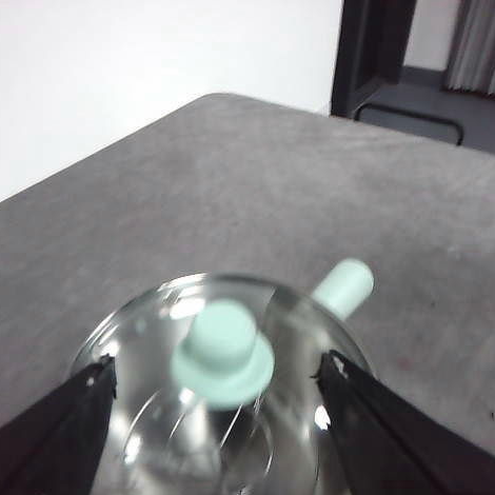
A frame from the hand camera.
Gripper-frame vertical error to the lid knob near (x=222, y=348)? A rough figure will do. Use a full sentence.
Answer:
For the arm to point straight at the lid knob near (x=222, y=348), its up/down shift in the gripper's frame is 5 cm down.
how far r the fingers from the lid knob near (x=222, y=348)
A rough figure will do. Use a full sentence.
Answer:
The distance separating the lid knob near (x=222, y=348) from the fingertips is 9 cm.
